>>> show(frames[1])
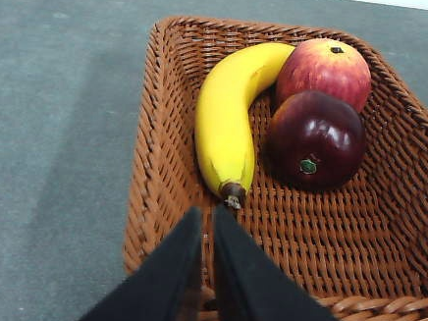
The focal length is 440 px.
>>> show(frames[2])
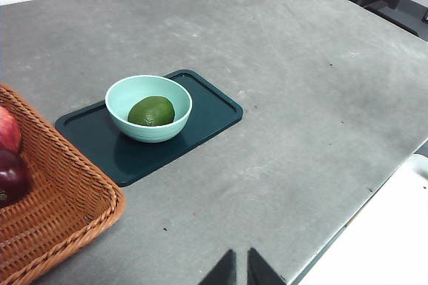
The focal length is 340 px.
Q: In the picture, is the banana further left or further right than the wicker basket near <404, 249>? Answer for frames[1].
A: Left.
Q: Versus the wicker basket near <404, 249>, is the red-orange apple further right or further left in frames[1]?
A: Left.
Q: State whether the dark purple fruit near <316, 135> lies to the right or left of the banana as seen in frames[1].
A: Right.
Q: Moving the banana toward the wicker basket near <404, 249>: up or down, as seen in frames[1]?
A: Down.
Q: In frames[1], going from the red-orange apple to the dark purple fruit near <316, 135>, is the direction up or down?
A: Down.
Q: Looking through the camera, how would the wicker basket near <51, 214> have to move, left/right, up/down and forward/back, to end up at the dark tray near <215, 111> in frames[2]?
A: Right: 18.0 cm, up: 16.0 cm, forward: 18.0 cm.
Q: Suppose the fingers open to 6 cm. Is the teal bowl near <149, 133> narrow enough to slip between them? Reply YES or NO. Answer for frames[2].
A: NO.
